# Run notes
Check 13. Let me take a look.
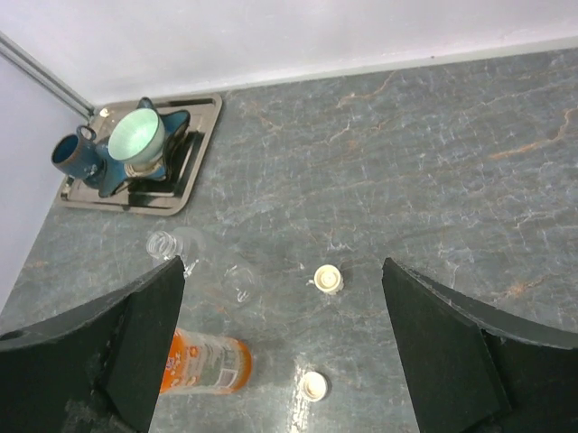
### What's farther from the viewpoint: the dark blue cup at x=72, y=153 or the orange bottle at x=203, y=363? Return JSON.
{"value": "dark blue cup"}

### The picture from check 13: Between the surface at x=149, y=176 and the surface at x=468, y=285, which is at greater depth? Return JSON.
{"value": "surface at x=149, y=176"}

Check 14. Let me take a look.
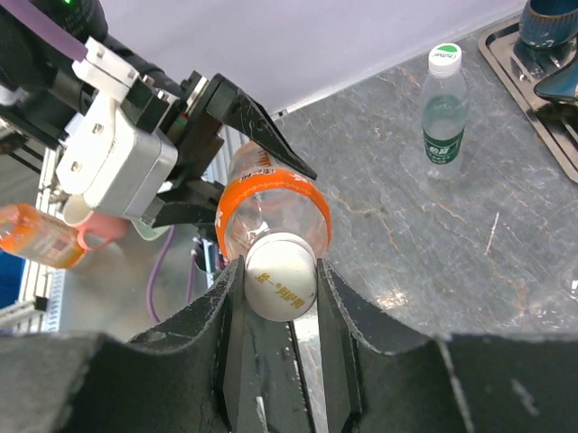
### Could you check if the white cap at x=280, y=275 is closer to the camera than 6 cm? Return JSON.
{"value": false}

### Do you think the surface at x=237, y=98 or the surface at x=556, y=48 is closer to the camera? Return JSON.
{"value": "surface at x=237, y=98"}

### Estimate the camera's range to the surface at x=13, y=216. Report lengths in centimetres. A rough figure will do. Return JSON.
{"value_cm": 64}

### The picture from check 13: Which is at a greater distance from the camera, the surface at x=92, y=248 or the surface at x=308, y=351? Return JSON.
{"value": "surface at x=92, y=248"}

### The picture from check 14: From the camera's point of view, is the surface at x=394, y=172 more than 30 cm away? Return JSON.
{"value": true}

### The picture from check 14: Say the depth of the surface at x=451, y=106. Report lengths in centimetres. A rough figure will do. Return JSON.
{"value_cm": 41}

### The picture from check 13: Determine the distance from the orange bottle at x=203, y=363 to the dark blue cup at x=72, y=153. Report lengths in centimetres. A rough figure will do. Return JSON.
{"value_cm": 53}

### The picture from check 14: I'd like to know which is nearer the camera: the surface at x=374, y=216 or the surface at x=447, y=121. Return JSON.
{"value": "surface at x=447, y=121"}

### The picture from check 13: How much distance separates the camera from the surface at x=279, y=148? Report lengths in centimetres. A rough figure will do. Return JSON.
{"value_cm": 57}

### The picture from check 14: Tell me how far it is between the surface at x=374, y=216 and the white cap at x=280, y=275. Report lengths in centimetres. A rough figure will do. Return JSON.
{"value_cm": 45}

